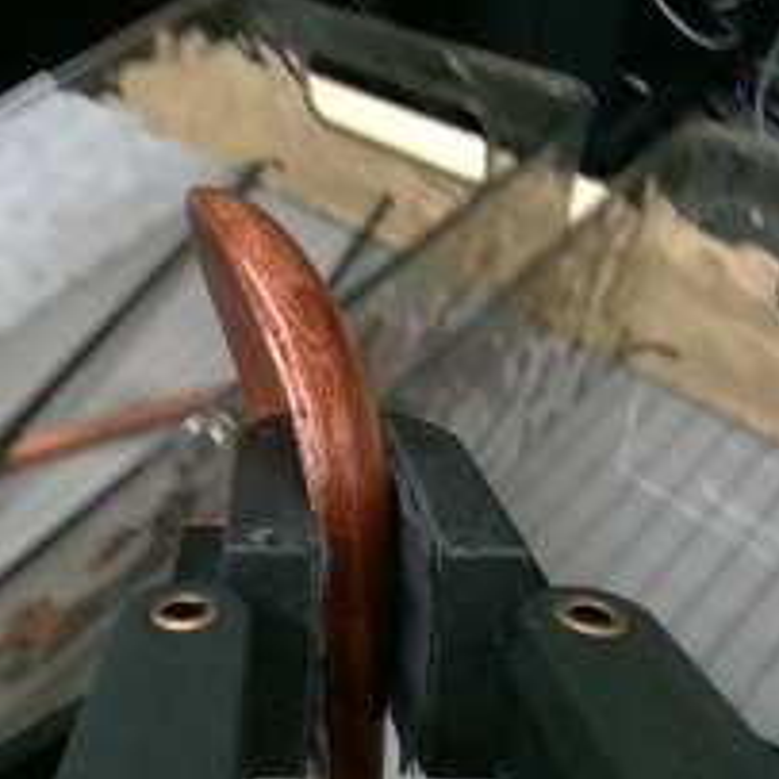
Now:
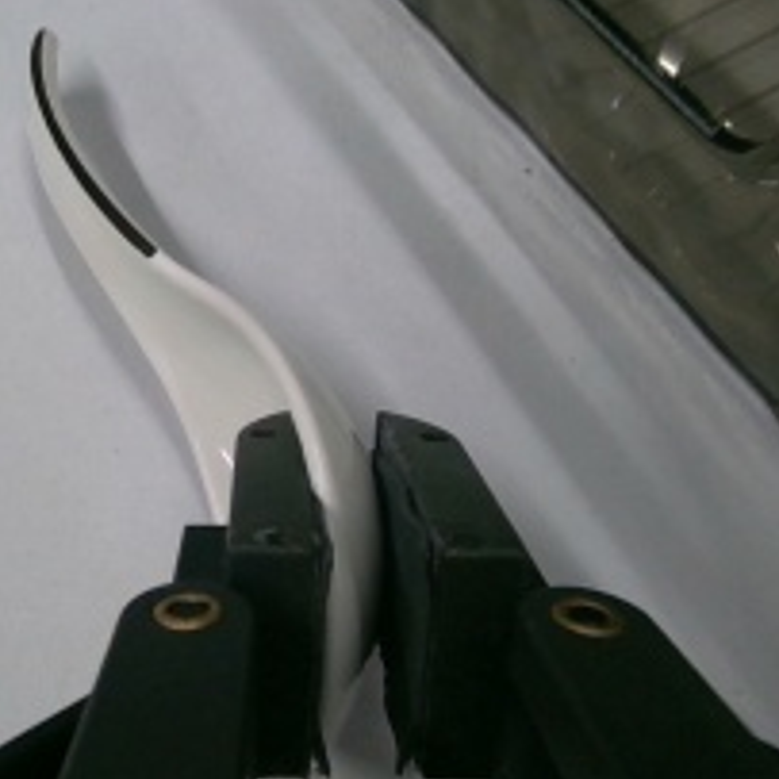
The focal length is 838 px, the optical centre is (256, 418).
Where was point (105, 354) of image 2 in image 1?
out of view
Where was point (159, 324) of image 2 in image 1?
out of view
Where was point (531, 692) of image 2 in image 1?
on the gripper
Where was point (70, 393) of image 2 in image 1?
out of view
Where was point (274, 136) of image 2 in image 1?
out of view
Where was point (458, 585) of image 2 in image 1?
on the gripper
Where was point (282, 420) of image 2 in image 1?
on the gripper
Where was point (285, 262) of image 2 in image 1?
out of view
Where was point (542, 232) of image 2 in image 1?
out of view
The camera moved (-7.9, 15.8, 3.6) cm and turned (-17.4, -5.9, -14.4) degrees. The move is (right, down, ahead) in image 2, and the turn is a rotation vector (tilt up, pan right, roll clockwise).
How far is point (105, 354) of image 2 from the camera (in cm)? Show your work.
Same point in image 1: out of view, so can't triangulate
Depth by eye ≈ 13.8 cm
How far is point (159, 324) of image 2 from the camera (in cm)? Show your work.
Same point in image 1: out of view, so can't triangulate
Depth by eye ≈ 12.4 cm
